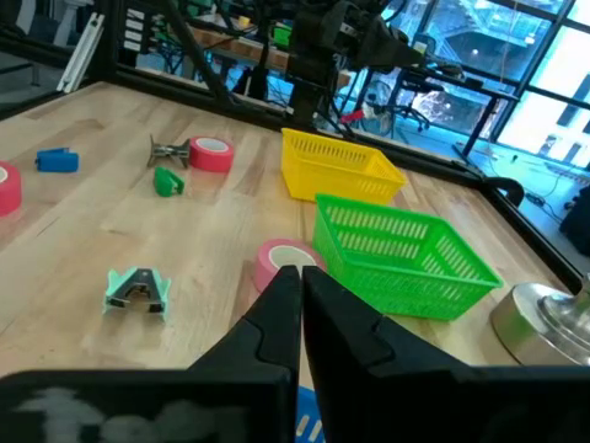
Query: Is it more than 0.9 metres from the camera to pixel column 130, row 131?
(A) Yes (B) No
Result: (B) No
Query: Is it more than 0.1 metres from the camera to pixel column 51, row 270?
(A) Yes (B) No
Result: (A) Yes
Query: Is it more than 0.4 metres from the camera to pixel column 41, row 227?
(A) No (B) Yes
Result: (A) No
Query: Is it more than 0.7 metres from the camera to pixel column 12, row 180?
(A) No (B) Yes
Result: (A) No
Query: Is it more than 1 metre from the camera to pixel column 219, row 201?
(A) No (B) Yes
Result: (A) No
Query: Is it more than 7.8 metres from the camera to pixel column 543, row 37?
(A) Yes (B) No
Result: (B) No
